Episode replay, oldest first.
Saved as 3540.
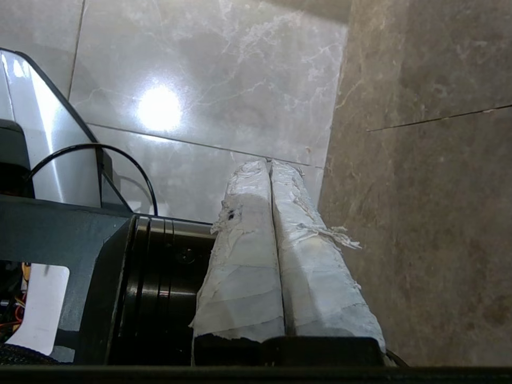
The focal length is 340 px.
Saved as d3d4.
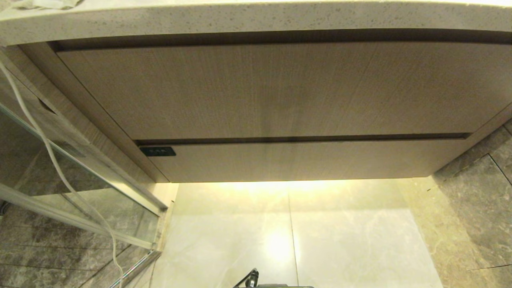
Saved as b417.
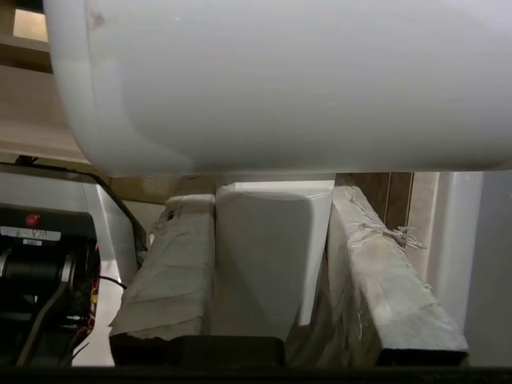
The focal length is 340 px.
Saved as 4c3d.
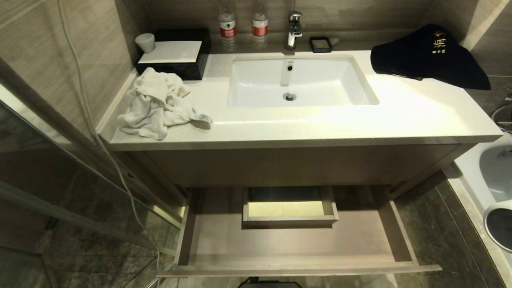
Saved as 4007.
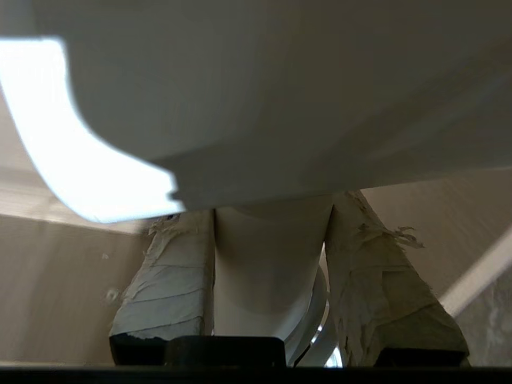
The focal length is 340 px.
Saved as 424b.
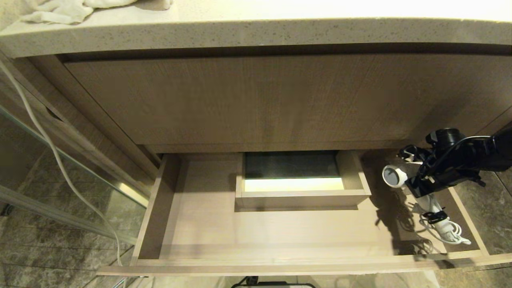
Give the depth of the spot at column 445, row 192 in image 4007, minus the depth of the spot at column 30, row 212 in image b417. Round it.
-51 centimeters

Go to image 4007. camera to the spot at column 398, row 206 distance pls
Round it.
20 centimeters

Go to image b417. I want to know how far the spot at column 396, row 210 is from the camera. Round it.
57 centimeters

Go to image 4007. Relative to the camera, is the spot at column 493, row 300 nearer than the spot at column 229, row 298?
no

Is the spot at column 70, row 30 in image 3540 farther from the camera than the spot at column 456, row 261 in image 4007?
yes

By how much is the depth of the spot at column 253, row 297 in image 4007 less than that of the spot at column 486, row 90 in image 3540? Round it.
29 centimeters

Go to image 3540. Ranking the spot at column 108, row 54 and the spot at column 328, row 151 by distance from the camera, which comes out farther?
the spot at column 328, row 151

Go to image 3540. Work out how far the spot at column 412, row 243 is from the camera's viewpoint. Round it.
48 centimeters

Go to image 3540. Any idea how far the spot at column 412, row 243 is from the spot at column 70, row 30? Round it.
65 centimeters

